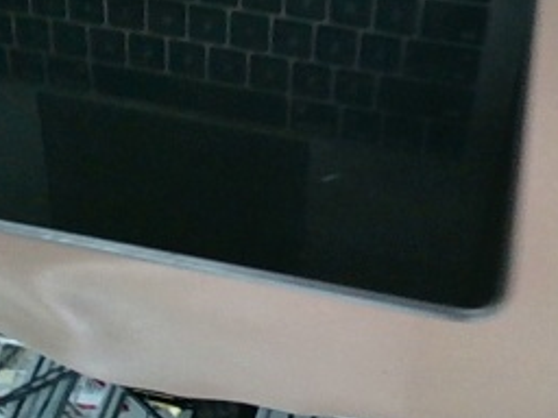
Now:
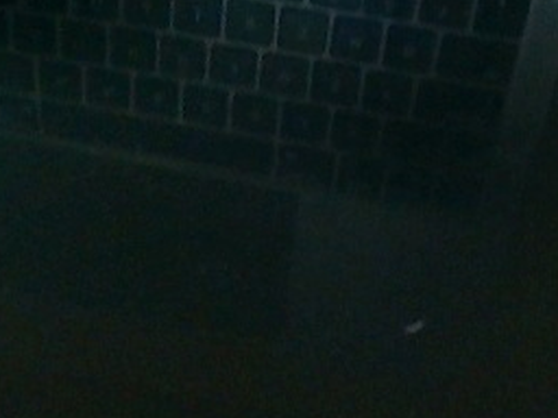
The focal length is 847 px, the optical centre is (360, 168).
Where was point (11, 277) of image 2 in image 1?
[43, 141]
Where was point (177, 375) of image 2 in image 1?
[151, 201]
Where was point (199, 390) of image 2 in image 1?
[165, 210]
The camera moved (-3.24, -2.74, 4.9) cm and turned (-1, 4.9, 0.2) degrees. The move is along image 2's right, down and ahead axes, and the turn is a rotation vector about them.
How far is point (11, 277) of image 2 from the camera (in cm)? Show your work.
In image 1: (43, 141)
Lens distortion: small
Corrected for the turn = (43, 141) rotated by (1, -4.9, -0.2) degrees = (-43, 126)
Disparity in y = 126 - 277 = -151 px
Pixels from centre = 126 - 168 = -42 px
Depth = (focal length · move down - pixels from centre · move ahead) / disparity = (847 · (-2.74) - (-42) · 4.9) / (-151) = (-2320.78 - (-205.8)) / (-151) = -2114.98 / (-151) = 14.0 cm
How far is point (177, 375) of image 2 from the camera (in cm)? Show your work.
In image 1: (151, 201)
Lens distortion: small
Corrected for the turn = (151, 201) rotated by (1, -4.9, -0.2) degrees = (73, 188)
Disparity in y = 188 - 375 = -187 px
Pixels from centre = 188 - 168 = 20 px
Depth = (focal length · move down - pixels from centre · move ahead) / disparity = (847 · (-2.74) - 20 · 4.9) / (-187) = (-2320.78 - 98) / (-187) = -2418.78 / (-187) = 12.9 cm
